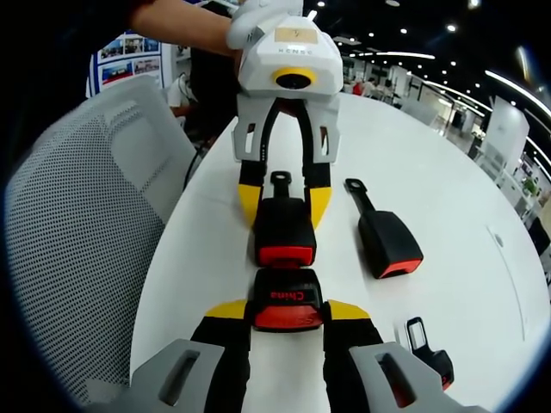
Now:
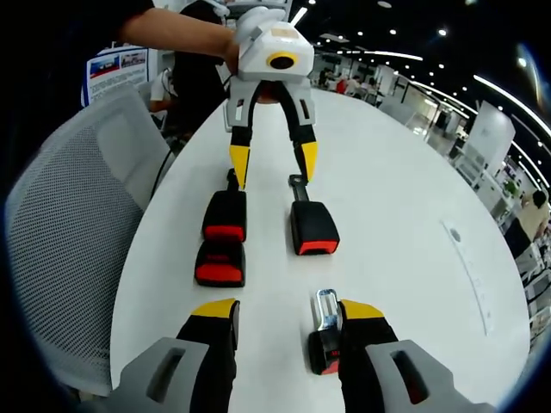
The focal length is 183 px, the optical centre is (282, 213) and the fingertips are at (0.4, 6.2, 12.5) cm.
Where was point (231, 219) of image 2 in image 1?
[292, 238]
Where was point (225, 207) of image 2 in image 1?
[282, 222]
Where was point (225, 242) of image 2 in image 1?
[290, 268]
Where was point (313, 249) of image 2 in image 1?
[395, 271]
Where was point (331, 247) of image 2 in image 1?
[412, 266]
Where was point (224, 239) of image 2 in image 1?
[287, 264]
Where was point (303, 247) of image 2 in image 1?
[387, 270]
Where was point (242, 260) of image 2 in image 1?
[319, 293]
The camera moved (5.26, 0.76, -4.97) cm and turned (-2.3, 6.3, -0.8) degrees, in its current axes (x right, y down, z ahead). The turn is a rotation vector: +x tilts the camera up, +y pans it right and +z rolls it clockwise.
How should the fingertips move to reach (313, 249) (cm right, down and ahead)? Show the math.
Same point in image 1: (395, 271)
Lens distortion: too large to triangulate
Depth: about 20.4 cm
Right of the camera: about 3.6 cm
Down from the camera: about 4.2 cm
Offset = (right, down, depth) - fingertips = (3.6, 4.2, 20.4) - (0.4, 6.2, 12.5) = (3.2, -2.0, 7.9) cm
Between the fingers? no
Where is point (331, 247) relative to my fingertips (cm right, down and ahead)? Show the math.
Same point in image 1: (412, 266)
Lens distortion: too large to triangulate
Depth: about 20.4 cm
Right of the camera: about 5.6 cm
Down from the camera: about 4.0 cm
Offset = (right, down, depth) - fingertips = (5.6, 4.0, 20.4) - (0.4, 6.2, 12.5) = (5.2, -2.2, 7.9) cm
Between the fingers? no
